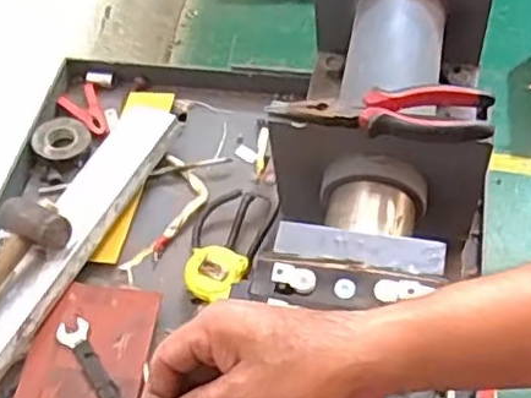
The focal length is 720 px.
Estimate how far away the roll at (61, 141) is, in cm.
97.8
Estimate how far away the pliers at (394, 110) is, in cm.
63.1
